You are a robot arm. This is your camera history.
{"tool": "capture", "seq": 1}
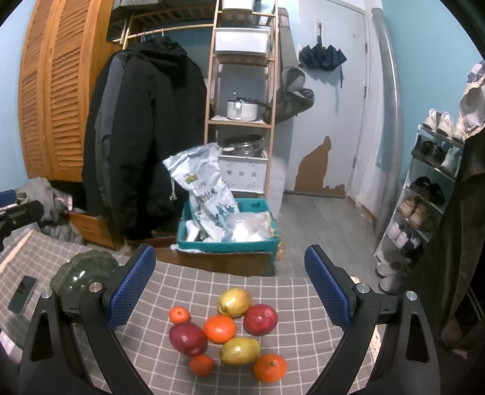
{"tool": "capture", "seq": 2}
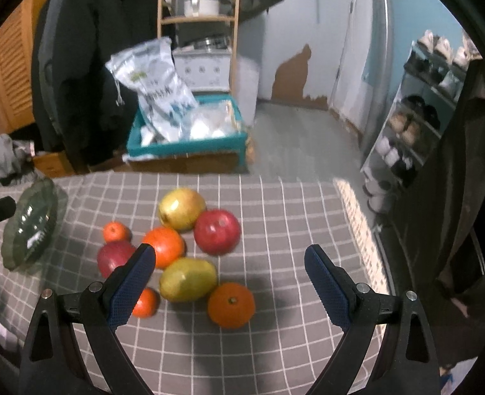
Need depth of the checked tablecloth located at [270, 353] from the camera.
About 20.6cm.

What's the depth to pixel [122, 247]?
Approximately 22.5cm.

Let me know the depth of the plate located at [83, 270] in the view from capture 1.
The plate located at [83, 270] in the view from capture 1 sits about 39.7cm away.

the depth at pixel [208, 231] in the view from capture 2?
It's about 26.9cm away.

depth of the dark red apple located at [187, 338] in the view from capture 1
27.0cm or so.

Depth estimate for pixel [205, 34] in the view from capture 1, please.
Its depth is about 83.3cm.

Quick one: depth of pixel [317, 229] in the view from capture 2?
I'd say 34.2cm.

